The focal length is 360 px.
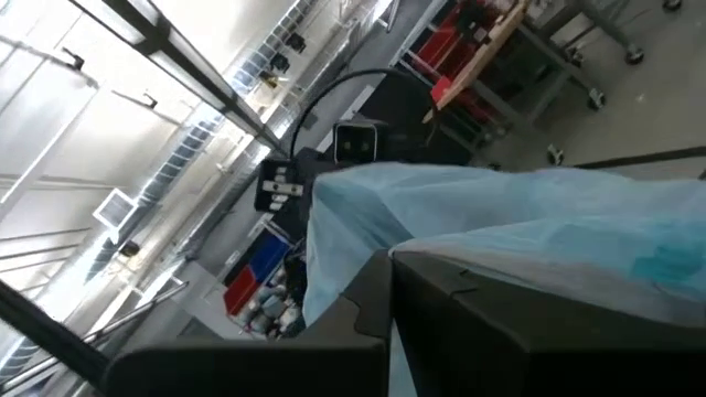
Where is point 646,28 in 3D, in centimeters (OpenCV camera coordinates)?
(249.2, -147.0, 300.6)

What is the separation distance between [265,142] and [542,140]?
10.086ft

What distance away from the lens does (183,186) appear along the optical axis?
4.333 m

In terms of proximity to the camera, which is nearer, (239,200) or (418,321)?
(418,321)

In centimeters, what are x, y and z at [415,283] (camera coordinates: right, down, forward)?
(1.4, 1.9, 7.9)

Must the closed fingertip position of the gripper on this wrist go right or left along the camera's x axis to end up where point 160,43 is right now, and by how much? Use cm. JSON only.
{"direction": "left", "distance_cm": 96.7}

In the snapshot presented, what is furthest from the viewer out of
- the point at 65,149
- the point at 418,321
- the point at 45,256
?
the point at 45,256

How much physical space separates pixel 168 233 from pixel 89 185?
4.693 ft

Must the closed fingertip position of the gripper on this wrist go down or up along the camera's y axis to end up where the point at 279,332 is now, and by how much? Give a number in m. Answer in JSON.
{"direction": "down", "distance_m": 0.877}

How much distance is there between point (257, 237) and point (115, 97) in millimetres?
2242

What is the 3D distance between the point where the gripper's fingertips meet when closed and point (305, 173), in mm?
259

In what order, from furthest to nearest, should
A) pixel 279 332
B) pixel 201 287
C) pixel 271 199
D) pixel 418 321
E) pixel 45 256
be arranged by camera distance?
pixel 201 287 → pixel 45 256 → pixel 279 332 → pixel 271 199 → pixel 418 321

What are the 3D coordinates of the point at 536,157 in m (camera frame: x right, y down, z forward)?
(1.603, -0.382, 3.117)

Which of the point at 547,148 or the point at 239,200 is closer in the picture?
the point at 547,148

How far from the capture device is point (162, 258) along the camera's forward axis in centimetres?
478.9

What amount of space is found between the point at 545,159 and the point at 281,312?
2432mm

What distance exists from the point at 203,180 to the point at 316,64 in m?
2.177

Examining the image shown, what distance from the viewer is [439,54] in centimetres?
445.2

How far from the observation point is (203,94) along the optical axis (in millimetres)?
2458

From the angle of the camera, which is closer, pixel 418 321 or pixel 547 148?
pixel 418 321

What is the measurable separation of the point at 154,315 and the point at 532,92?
17.223 feet

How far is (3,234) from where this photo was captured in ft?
9.459

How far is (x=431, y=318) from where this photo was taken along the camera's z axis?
0.068 metres

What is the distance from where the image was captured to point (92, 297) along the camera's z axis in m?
4.193

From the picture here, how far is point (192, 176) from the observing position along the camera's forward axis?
14.276 feet

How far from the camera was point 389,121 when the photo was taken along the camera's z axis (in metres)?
4.660

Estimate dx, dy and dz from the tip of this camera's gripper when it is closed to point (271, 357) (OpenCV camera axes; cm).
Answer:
(-1.9, -0.3, -7.4)
